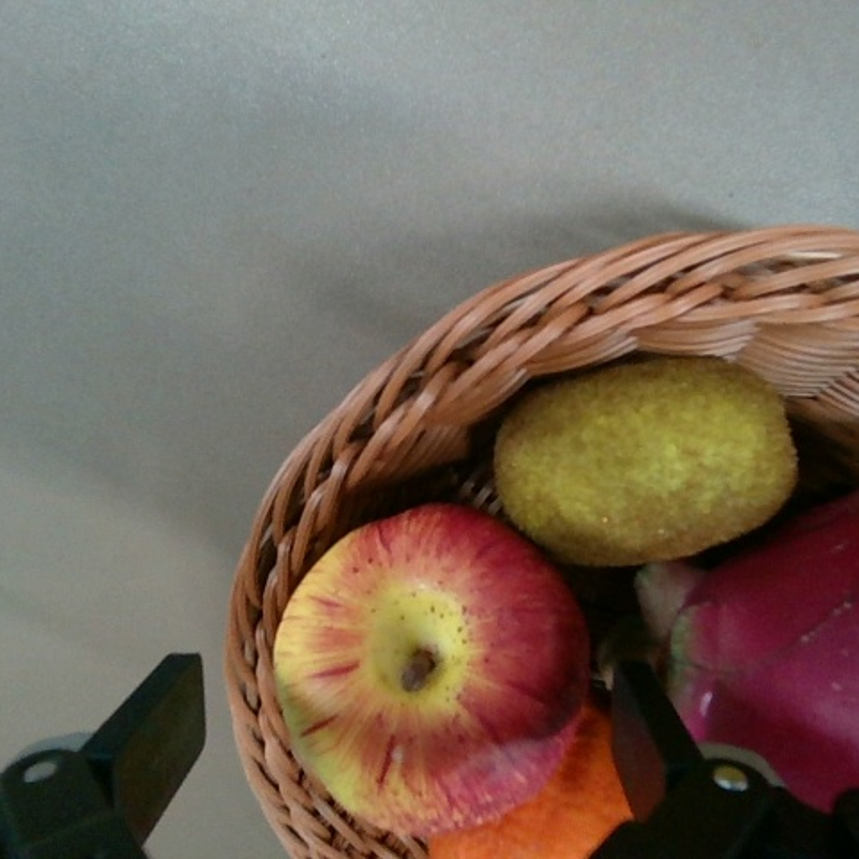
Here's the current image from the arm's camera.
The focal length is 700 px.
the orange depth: 0.155 m
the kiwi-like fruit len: 0.063 m
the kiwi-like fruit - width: 0.045 m
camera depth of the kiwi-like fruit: 0.143 m
